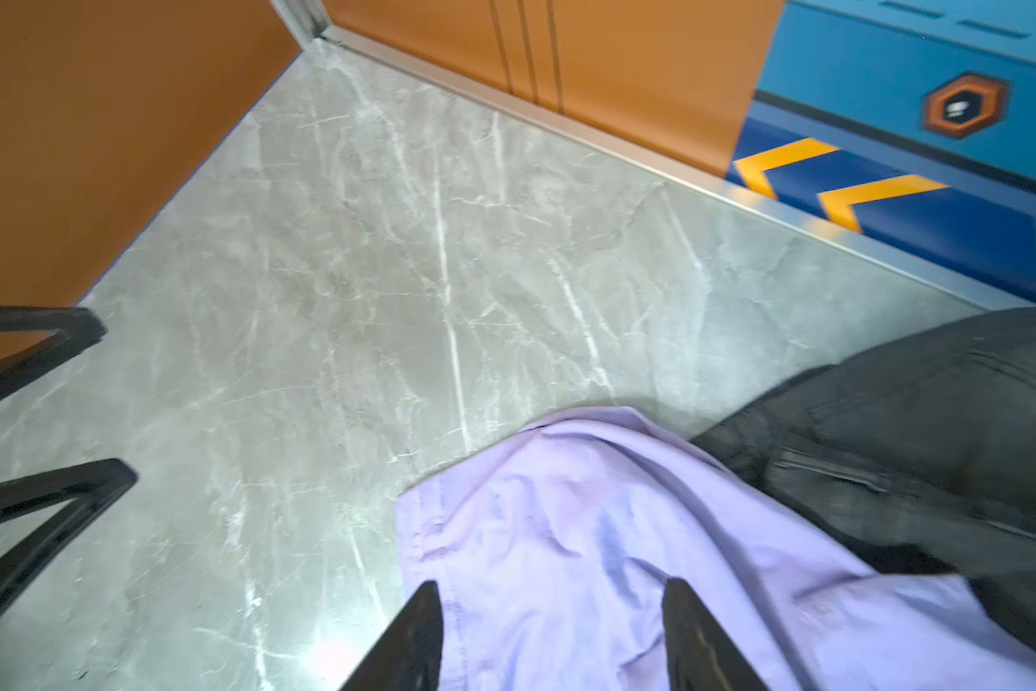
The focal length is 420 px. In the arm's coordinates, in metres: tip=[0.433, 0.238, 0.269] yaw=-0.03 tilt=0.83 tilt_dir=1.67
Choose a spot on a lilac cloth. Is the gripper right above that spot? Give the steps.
Lilac cloth: at (552, 532)
Going straight down, the gripper lands at: (590, 551)
Error right in the picture ≈ -0.028 m
Error up in the picture ≈ 0.011 m
Picture right, in the arm's axes = (cos(yaw), sin(yaw)) = (cos(-0.03), sin(-0.03)) = (1.000, -0.030)
Picture up, in the arm's axes = (-sin(yaw), cos(yaw)) = (0.030, 1.000)
Move = error right × picture right + error up × picture up = -0.028 × (1.000, -0.030) + 0.011 × (0.030, 1.000) = (-0.028, 0.012) m
New position = tip + move = (0.433, 0.238) + (-0.028, 0.012) = (0.405, 0.250) m
Distance to move = √((-0.028)² + 0.012²) = 0.030 m
Lined up (within 0.02 m)? 0.030 ≥ 0.02, so no
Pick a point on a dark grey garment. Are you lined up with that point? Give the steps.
Dark grey garment: at (971, 452)
Going straight down, the gripper lands at: (590, 551)
Error right in the picture ≈ 0.244 m
Error up in the picture ≈ 0.055 m
Picture right, in the arm's axes = (cos(yaw), sin(yaw)) = (cos(-0.03), sin(-0.03)) = (1.000, -0.030)
Picture up, in the arm's axes = (-sin(yaw), cos(yaw)) = (0.030, 1.000)
Move = error right × picture right + error up × picture up = 0.244 × (1.000, -0.030) + 0.055 × (0.030, 1.000) = (0.246, 0.048) m
New position = tip + move = (0.433, 0.238) + (0.246, 0.048) = (0.679, 0.286) m
Distance to move = √(0.246² + 0.048²) = 0.251 m
Lined up (within 0.02 m)? 0.251 ≥ 0.02, so no
